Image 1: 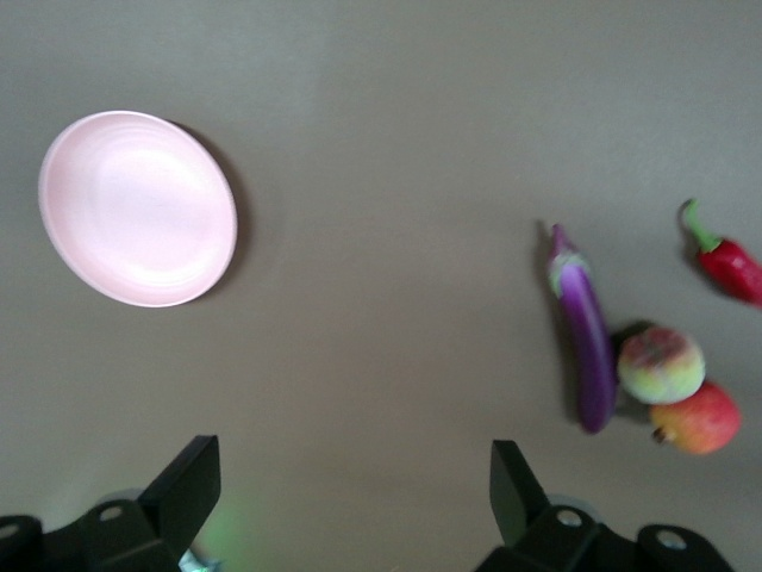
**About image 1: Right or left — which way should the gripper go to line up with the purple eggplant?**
Right.

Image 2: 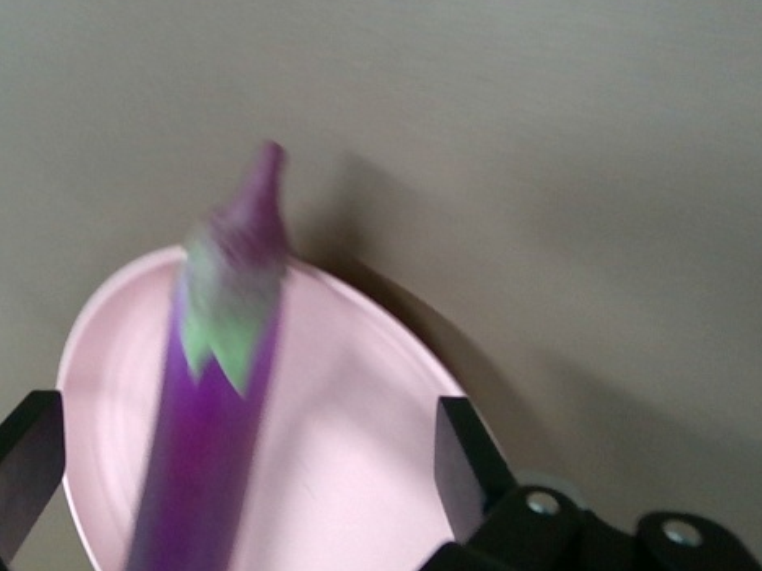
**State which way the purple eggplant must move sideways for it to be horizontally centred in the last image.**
Right.

